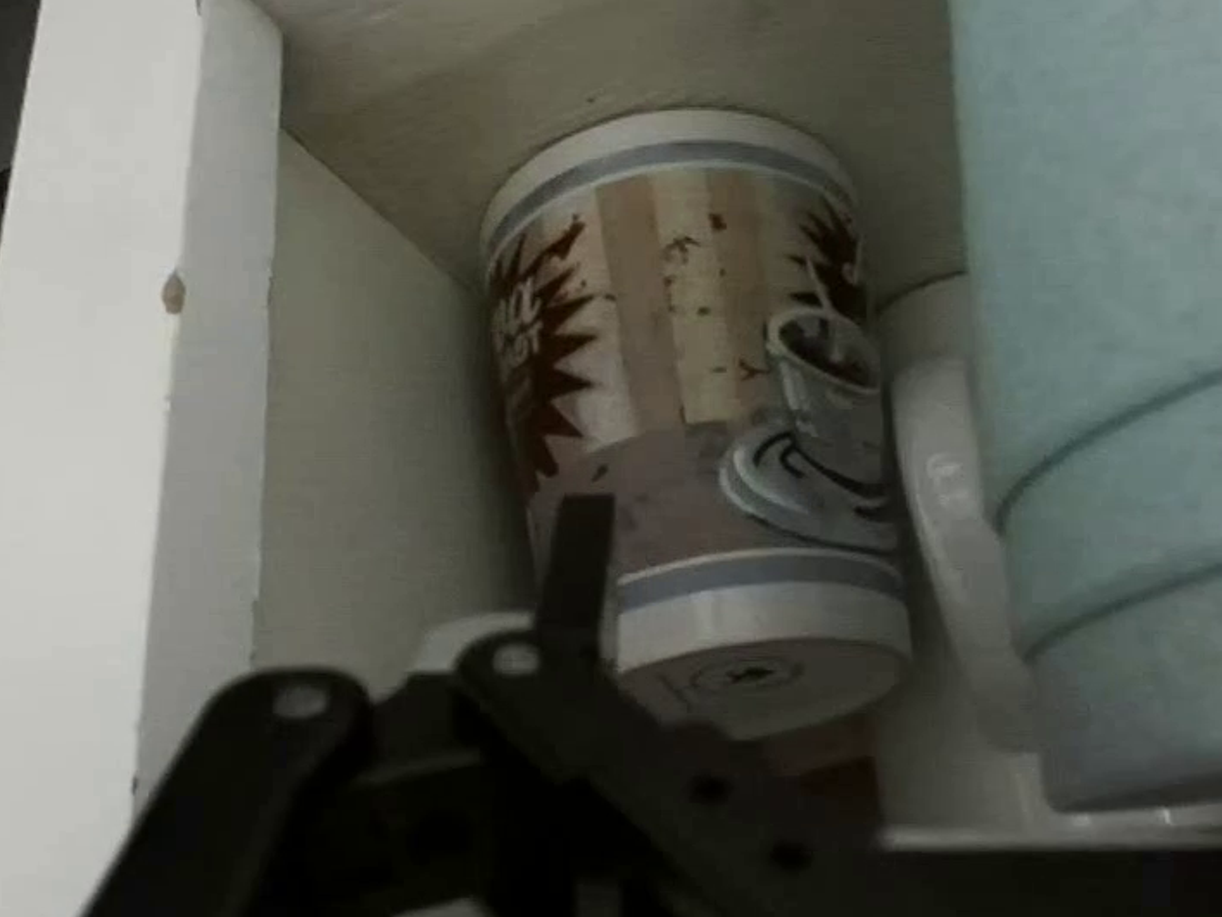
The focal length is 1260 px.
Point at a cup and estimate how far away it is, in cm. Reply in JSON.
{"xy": [668, 228], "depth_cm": 25.3}
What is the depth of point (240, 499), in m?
0.184
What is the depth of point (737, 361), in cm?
24.2
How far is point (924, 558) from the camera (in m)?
0.255
